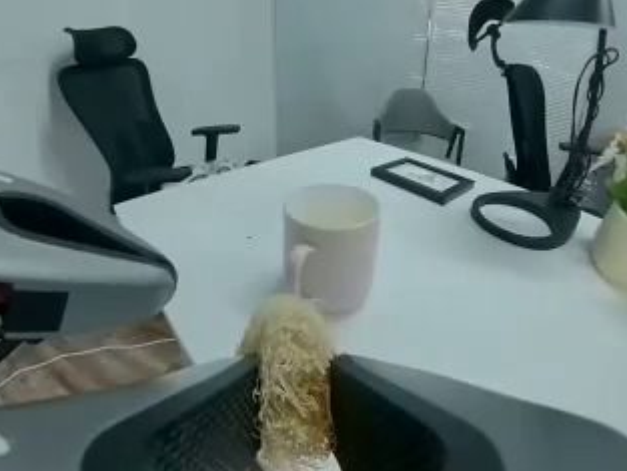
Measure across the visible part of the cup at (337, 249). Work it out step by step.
Actual size ~ 7.5 cm
Endpoints: (285, 249), (377, 249)
Size in pixels = 377 - 285 = 92 px
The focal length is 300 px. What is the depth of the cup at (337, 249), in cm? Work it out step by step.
Depth = focal length * actual size / size in pixels = 300 * 7.5 / 92 = 24.5 cm
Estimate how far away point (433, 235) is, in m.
0.37
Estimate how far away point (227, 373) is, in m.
0.09
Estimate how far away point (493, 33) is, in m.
0.81
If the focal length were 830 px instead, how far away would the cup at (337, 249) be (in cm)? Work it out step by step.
Depth = focal length * actual size / size in pixels = 830 * 7.5 / 92 = 67.7 cm
